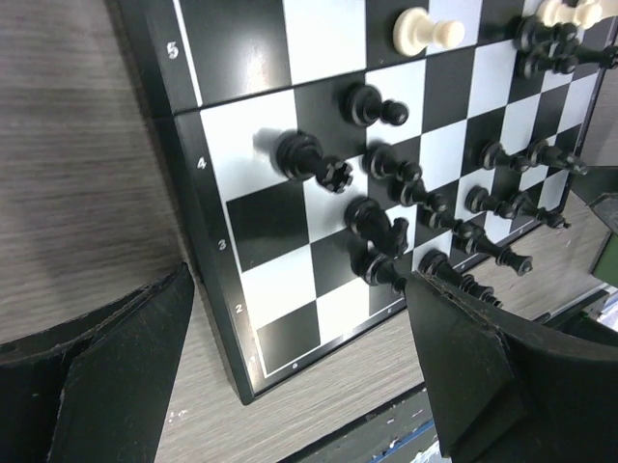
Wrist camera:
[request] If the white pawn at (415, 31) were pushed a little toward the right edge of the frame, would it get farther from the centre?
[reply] yes
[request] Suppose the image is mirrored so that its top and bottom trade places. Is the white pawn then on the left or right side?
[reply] right
